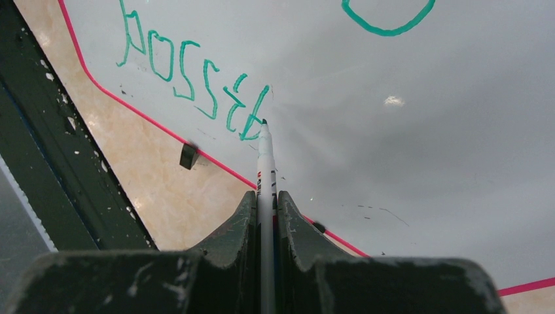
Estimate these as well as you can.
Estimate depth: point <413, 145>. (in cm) 16.6 cm
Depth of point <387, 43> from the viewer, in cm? 13.4 cm
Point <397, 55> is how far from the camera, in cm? 13.5 cm
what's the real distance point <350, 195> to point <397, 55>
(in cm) 11.8 cm
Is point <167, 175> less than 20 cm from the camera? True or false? False
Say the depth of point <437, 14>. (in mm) 117 mm
